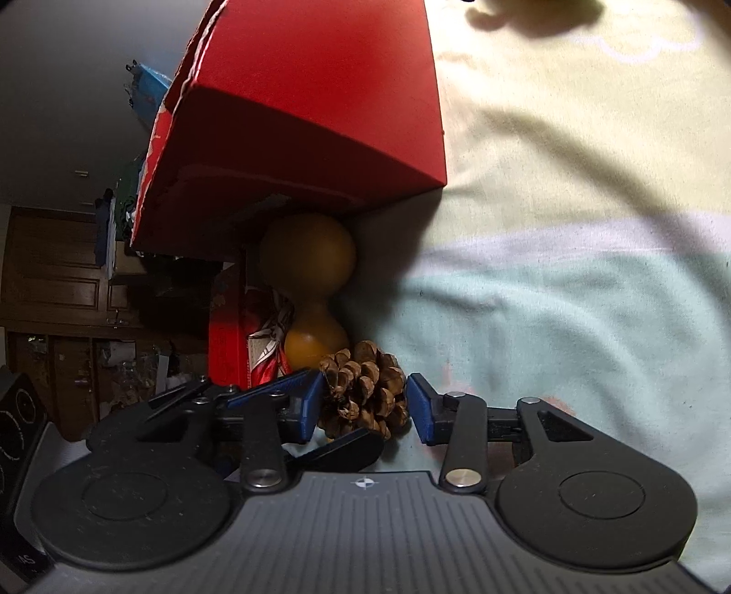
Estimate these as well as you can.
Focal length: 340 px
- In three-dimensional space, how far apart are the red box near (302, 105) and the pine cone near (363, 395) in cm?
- ~12.4 cm
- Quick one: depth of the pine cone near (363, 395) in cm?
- ~14.7 cm
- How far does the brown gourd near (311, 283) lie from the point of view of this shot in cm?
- ~19.7 cm
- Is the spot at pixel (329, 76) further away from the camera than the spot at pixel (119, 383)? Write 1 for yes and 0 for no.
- 0
